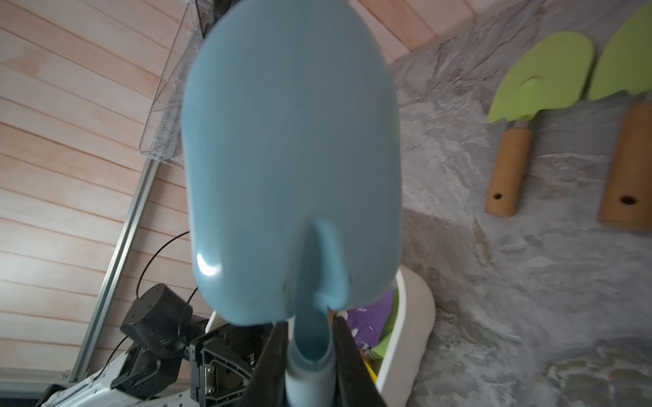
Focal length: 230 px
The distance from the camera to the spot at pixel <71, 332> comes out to 61 centimeters.
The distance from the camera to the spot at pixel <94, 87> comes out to 56 centimeters.
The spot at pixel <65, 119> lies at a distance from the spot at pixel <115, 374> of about 57 centimeters.
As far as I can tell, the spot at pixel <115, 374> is 33 centimeters from the camera.
